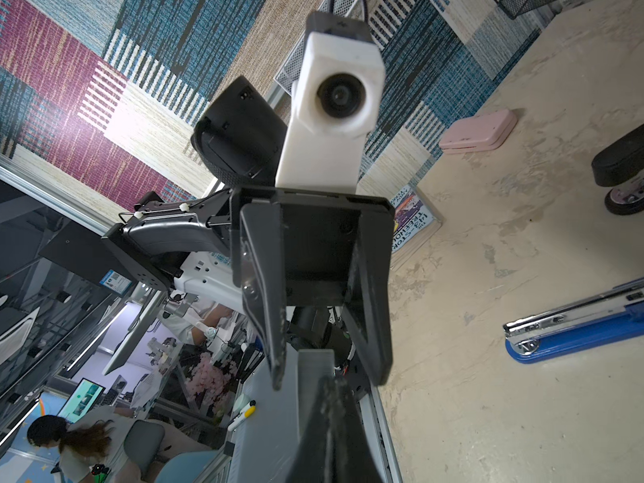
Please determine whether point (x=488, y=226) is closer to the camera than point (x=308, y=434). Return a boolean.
false
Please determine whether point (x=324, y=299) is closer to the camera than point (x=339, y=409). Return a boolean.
false
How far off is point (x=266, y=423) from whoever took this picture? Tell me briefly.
Looks like 26.1 inches.
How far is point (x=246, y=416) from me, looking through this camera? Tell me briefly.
Point (x=246, y=416) sits about 29.8 inches away.
